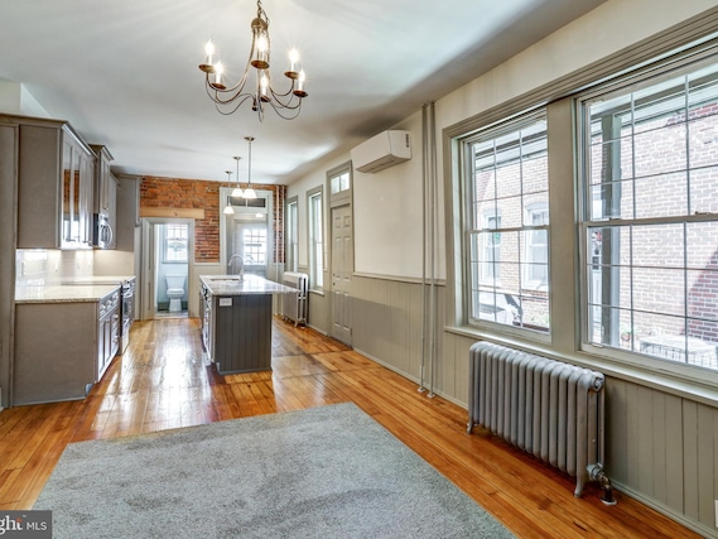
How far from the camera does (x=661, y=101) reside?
7.15 ft

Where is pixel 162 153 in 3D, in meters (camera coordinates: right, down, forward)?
(-2.81, -1.66, 5.97)

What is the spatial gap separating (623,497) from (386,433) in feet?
4.82

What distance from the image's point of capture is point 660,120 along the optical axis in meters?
2.18

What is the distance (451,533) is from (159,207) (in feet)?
25.3

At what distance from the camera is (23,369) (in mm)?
3548

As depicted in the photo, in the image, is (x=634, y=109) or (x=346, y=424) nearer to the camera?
(x=634, y=109)

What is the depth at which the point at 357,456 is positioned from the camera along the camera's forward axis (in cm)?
267

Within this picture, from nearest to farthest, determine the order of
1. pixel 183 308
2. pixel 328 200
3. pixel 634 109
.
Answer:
pixel 634 109 → pixel 328 200 → pixel 183 308

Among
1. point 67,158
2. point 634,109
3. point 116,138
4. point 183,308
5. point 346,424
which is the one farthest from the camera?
point 183,308

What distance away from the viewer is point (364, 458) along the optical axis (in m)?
2.63

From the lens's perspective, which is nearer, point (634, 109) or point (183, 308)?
point (634, 109)

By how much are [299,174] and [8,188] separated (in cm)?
458

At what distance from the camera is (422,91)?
11.9 ft

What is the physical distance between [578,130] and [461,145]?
46.1 inches

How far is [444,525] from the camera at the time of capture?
1.97 m

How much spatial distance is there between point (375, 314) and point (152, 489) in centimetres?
311

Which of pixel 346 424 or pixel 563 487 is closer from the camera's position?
pixel 563 487

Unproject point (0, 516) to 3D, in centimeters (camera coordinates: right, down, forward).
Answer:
(-175, 121, 206)

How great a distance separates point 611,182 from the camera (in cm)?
242

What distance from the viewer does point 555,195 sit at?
104 inches

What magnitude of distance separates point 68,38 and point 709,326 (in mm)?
4156

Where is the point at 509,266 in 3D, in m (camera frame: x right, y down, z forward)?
(1.17, -0.02, 3.18)
